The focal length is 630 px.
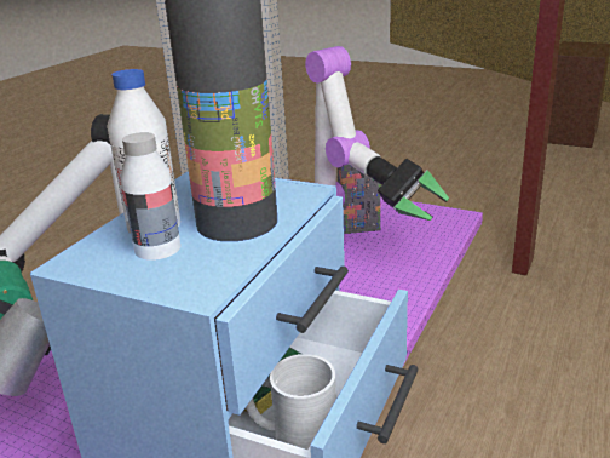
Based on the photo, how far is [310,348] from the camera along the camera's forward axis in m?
0.85

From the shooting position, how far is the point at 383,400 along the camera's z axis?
738 millimetres

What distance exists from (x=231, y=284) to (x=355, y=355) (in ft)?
1.01

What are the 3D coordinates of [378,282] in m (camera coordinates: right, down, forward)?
(0.140, 0.103, 1.209)

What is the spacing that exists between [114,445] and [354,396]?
0.26 metres

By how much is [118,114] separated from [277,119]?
2.16 meters

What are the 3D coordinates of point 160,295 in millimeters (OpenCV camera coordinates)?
(-128, 59, 567)

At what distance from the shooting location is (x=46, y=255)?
2707mm

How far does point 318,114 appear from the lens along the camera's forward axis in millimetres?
1202

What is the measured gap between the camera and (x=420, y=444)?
1673 millimetres

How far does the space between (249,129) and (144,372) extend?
251 millimetres

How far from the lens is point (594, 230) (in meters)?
2.64

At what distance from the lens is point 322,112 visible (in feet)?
3.92

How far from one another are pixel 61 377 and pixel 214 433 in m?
0.18

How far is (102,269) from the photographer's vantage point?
2.010ft

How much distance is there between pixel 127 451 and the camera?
0.68m

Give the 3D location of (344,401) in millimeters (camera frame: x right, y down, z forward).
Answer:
(38, 165, 609)

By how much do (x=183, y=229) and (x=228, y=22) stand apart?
231 millimetres
